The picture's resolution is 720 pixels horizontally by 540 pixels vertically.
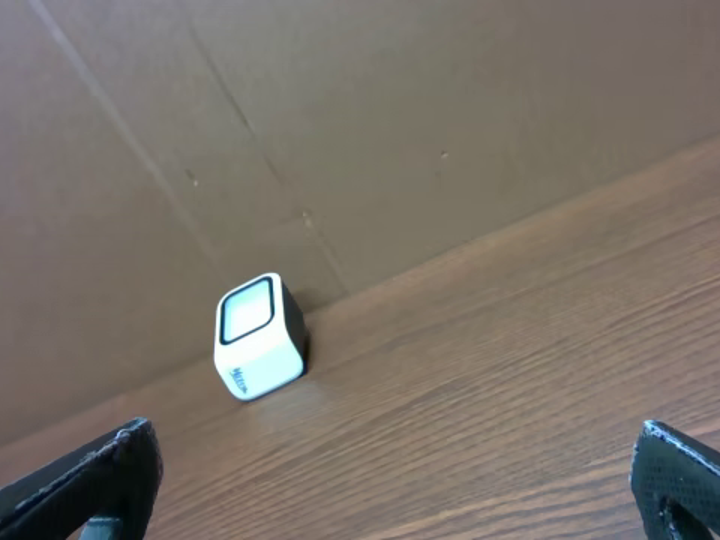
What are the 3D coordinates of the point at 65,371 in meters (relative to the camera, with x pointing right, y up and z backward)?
(-0.465, -0.160, -0.800)

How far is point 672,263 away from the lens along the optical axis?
39.7 cm

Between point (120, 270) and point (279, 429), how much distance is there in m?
0.379

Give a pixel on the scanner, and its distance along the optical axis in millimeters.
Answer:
(261,338), 540 millimeters

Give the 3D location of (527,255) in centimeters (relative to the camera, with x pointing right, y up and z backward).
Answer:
(18.7, 1.6, -53.2)

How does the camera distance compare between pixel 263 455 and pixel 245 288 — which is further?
pixel 245 288

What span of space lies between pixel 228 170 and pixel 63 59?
22.1 cm

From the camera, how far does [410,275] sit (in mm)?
638

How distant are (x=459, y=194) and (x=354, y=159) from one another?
0.139 metres

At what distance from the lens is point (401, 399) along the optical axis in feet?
1.402

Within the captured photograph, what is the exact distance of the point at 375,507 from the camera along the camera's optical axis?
0.338 m

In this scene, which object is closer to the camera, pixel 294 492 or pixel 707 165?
pixel 294 492

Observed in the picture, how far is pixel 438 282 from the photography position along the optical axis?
1.904ft

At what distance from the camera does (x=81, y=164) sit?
0.646 m

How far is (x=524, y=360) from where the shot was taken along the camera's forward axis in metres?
0.389

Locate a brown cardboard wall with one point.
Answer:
(371, 120)

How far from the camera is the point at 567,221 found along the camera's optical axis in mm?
551

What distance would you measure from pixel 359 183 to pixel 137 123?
0.282m

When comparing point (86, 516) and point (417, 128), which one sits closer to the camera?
point (86, 516)
